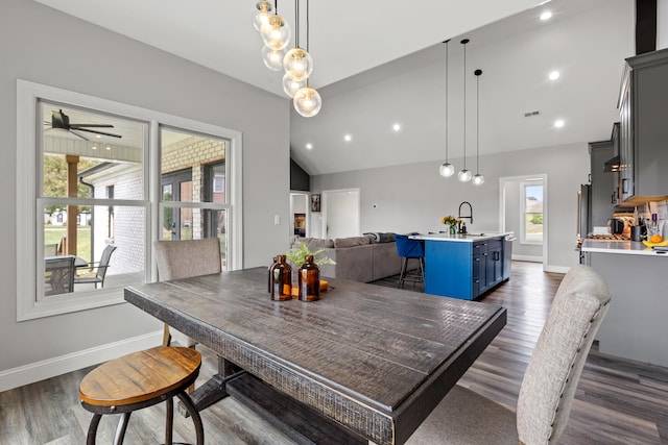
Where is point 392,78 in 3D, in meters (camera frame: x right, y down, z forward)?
(1.23, -2.99, 6.41)

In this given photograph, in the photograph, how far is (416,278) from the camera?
5516 millimetres

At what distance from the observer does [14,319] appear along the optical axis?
7.02 ft

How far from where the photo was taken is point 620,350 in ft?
8.50

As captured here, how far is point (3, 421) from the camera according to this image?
5.79ft

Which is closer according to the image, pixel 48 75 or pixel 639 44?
pixel 48 75

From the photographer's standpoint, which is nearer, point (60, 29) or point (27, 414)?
point (27, 414)

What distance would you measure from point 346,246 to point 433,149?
174 inches

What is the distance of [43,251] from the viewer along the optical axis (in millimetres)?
2279

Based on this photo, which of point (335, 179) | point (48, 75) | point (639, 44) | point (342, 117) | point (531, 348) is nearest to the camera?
point (48, 75)

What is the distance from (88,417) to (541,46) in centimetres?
703

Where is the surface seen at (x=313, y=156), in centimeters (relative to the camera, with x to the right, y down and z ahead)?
(-66, -213, 1002)

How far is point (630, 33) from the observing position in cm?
446

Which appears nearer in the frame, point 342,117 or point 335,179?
point 342,117

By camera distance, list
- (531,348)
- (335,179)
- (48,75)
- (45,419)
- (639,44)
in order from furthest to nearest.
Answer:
(335,179) > (639,44) > (531,348) > (48,75) > (45,419)

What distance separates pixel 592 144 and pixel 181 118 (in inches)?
275

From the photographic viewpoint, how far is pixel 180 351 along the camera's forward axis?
142 centimetres

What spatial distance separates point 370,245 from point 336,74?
117 inches

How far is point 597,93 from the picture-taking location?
541cm

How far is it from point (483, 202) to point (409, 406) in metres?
7.71

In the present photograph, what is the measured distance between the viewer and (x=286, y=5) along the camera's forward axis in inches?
86.2

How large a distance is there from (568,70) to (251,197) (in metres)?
5.70

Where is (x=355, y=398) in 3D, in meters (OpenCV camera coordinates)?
(0.05, 0.40, 0.69)
